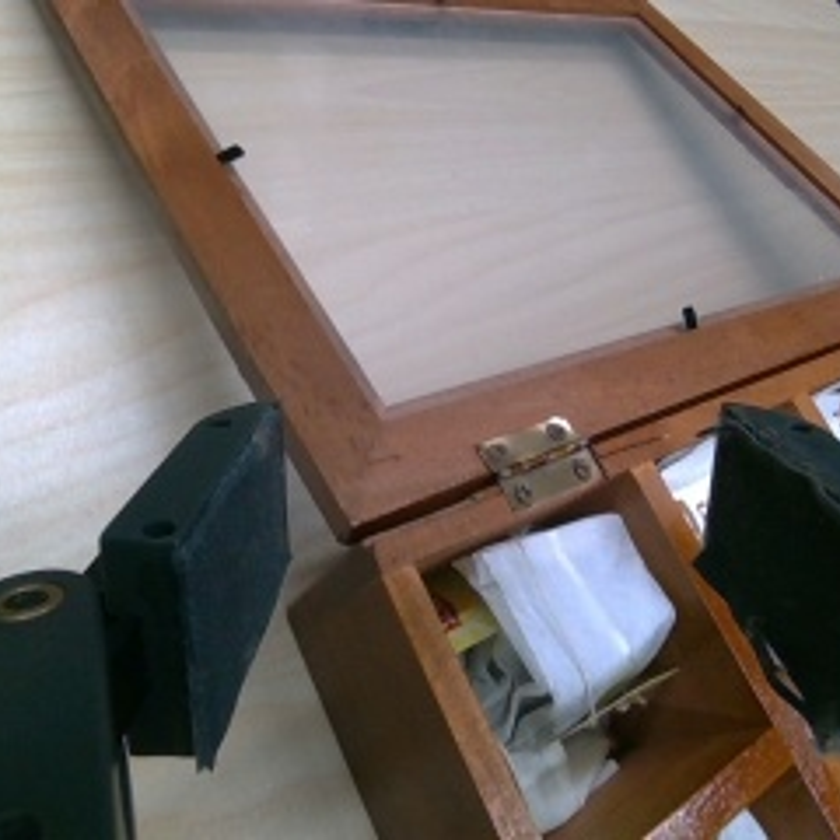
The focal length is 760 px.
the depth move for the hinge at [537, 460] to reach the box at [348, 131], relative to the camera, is farther
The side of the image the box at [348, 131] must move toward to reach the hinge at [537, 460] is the right.
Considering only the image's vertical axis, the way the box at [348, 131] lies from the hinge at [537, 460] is up.
